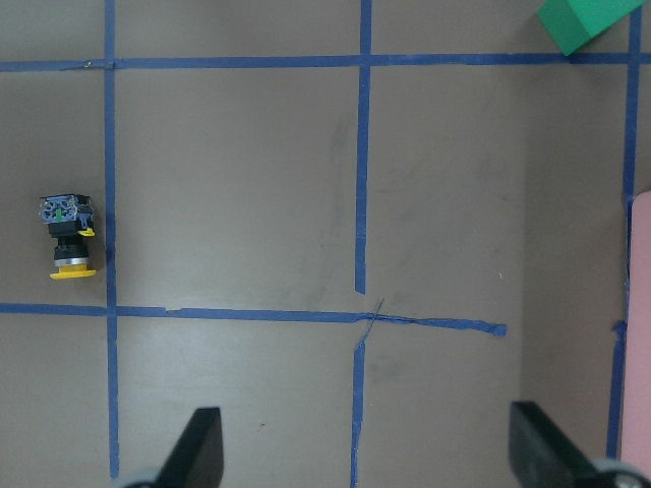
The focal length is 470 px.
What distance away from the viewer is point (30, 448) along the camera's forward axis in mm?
483

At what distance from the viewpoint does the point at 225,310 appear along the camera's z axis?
455 mm

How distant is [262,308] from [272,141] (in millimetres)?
158

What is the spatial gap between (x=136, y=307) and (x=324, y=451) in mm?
231

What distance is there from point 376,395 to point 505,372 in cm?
12.1

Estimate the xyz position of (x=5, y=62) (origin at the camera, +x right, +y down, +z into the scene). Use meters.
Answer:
(-0.310, -0.177, 0.452)

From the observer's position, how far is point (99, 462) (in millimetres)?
478

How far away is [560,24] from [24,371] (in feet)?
1.951

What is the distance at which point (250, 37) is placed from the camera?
17.04 inches

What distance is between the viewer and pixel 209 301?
456mm

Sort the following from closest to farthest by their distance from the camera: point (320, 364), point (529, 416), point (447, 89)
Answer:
point (529, 416) < point (447, 89) < point (320, 364)

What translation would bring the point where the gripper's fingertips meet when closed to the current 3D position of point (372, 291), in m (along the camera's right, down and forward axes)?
(0.031, -0.015, 0.282)

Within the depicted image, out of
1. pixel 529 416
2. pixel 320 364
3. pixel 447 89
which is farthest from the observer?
pixel 320 364

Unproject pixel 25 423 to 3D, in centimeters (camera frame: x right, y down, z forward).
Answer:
(-30.8, 18.2, 48.1)

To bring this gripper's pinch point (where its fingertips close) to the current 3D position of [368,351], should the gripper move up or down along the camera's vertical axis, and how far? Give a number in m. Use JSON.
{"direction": "down", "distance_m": 0.042}

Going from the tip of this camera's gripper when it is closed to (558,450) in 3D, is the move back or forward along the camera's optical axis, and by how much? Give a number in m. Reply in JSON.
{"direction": "back", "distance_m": 0.045}

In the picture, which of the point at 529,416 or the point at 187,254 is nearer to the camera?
the point at 529,416

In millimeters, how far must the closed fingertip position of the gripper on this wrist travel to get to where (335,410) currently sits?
310

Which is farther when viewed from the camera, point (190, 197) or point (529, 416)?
point (190, 197)

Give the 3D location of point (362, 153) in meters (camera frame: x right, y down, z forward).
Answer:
(0.033, -0.085, 0.433)

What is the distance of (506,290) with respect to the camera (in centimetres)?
43.3

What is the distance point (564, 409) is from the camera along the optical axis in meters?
0.437

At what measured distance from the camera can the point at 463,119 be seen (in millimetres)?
424

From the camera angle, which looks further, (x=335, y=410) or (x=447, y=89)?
(x=335, y=410)

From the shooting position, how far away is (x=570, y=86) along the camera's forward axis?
41.5 cm

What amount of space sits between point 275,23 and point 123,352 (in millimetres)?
346

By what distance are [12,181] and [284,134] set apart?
0.898 ft
